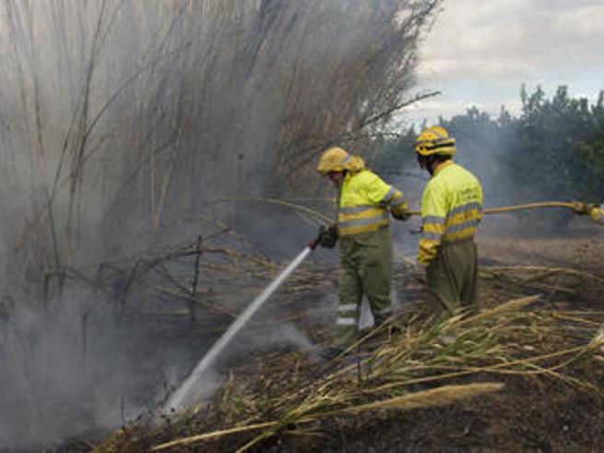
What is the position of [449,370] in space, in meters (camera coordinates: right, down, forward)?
(0.86, 0.84, 3.91)

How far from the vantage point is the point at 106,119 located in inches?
195

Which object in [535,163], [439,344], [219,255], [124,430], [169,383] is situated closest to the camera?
[124,430]

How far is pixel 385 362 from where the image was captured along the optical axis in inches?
145

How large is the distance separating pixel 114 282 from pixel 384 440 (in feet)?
8.54

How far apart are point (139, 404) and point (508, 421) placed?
99.9 inches

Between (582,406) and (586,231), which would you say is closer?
(582,406)

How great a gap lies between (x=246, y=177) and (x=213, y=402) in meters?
3.12

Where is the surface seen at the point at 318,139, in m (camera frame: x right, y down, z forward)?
(0.18, -0.92, 7.14)

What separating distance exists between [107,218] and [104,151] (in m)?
0.50

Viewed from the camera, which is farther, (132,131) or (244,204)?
(244,204)

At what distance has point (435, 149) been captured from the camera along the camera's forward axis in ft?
15.8

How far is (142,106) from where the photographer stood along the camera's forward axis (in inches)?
205

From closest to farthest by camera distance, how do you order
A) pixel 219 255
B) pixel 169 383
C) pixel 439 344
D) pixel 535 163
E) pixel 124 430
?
pixel 124 430
pixel 439 344
pixel 169 383
pixel 219 255
pixel 535 163

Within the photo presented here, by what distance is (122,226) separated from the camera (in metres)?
5.24

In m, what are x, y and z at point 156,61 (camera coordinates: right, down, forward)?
(-1.08, -1.23, 5.09)

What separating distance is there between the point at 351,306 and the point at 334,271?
1.37 metres

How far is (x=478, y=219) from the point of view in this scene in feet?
15.8

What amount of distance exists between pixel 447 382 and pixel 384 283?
1518mm

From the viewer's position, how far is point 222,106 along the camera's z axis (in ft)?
19.4

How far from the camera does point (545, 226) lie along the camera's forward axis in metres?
14.1

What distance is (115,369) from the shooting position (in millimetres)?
5144

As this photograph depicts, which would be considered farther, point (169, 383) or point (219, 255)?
point (219, 255)
